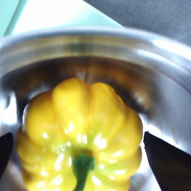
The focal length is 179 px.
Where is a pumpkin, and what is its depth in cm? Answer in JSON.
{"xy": [80, 153], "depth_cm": 9.6}
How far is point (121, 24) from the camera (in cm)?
18.0
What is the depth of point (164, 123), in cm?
17.1
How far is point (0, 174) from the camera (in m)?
0.11
